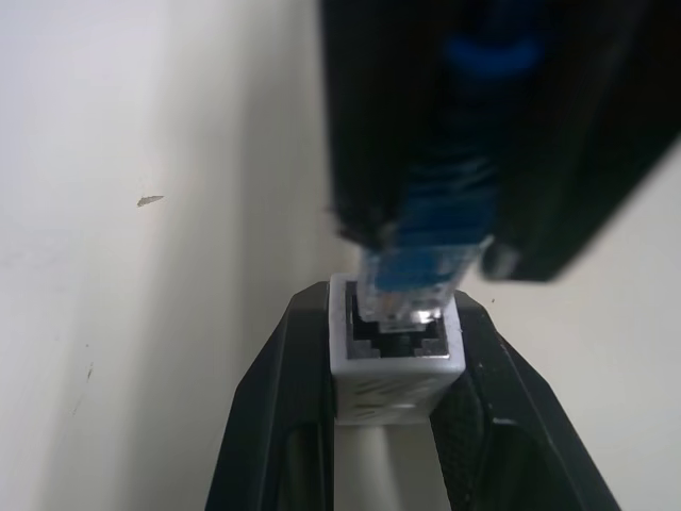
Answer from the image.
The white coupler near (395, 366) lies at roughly 6 cm from the camera.
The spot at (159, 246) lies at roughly 11 cm from the camera.
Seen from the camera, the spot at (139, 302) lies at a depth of 10 cm.
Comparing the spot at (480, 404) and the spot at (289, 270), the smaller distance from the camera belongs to the spot at (480, 404).
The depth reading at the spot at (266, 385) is 6 cm.
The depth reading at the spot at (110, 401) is 9 cm.
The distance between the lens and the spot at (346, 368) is 7 cm.
